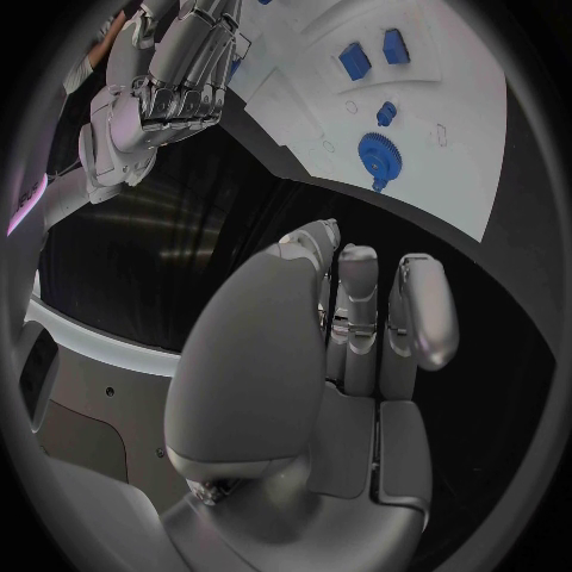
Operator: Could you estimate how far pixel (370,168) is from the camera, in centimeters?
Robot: ~17.6cm
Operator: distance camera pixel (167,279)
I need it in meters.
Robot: ~0.857m
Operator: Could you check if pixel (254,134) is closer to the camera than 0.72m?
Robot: yes
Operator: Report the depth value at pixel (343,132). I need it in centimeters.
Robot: ~17.6cm
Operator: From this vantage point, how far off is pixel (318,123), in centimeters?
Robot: ~18.6cm
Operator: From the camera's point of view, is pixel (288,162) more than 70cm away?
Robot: no
